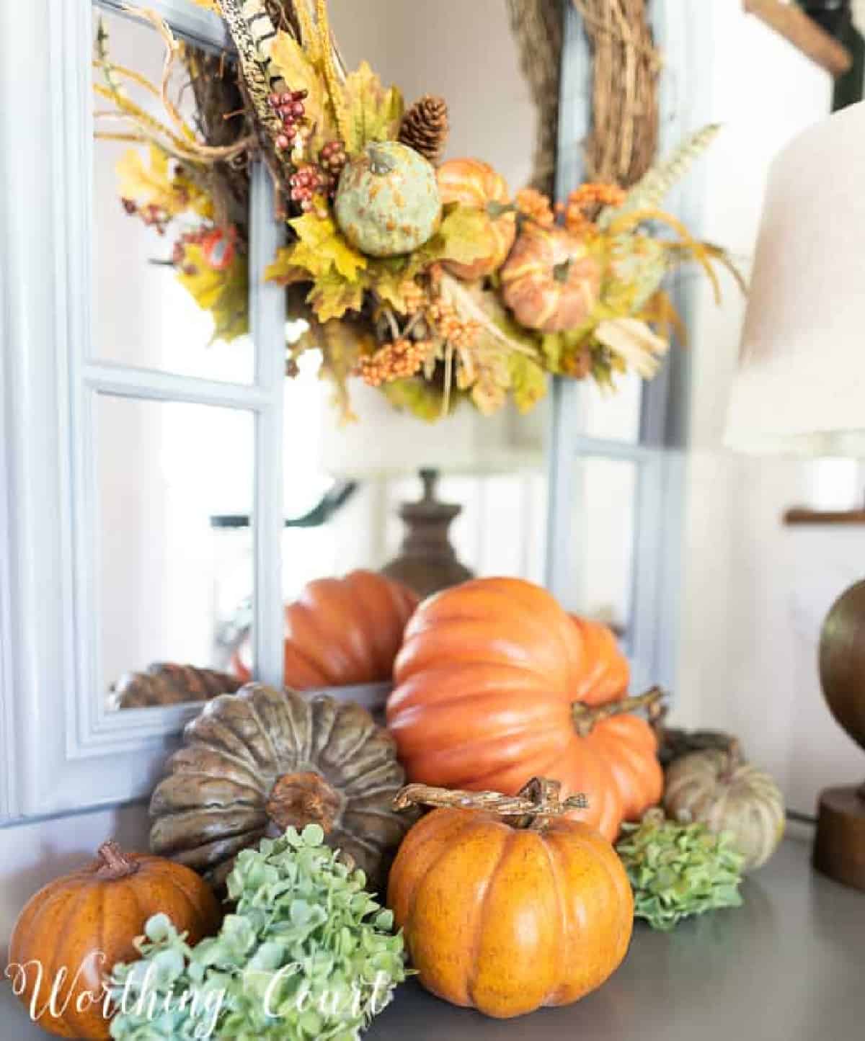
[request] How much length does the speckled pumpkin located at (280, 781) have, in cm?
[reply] 19.1
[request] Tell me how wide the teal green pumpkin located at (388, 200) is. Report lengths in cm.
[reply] 9.2
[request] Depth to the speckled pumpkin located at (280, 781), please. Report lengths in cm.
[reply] 86.4
